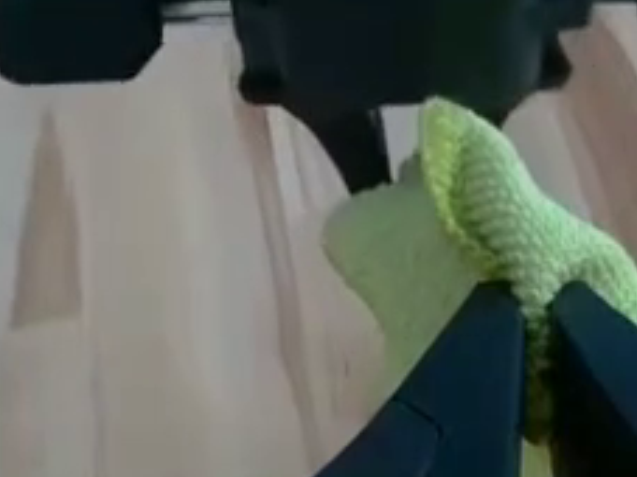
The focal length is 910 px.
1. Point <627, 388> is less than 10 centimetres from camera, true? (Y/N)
Y
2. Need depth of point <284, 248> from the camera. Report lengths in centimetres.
approximately 41 centimetres
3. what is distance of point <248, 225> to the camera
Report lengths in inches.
approximately 16 inches
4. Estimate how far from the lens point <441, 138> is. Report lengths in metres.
approximately 0.12 metres
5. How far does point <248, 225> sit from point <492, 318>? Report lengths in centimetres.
approximately 33 centimetres
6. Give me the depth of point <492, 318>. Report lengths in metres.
approximately 0.09 metres
